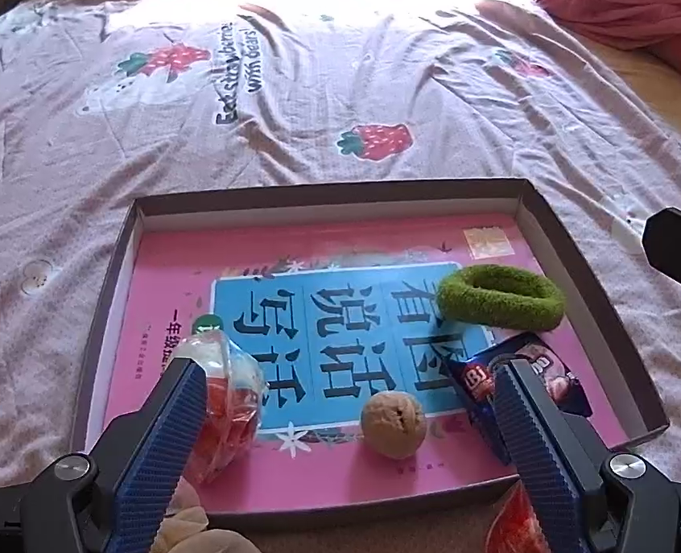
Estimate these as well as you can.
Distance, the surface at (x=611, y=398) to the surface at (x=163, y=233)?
32 cm.
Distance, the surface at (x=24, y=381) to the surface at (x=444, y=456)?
25 cm.
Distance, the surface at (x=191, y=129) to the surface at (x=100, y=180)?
11 cm.
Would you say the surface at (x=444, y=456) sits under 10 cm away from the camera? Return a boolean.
False
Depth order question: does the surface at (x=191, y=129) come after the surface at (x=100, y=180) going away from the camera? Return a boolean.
True
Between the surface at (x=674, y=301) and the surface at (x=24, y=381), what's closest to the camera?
The surface at (x=24, y=381).
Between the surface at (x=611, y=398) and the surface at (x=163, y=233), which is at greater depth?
The surface at (x=163, y=233).
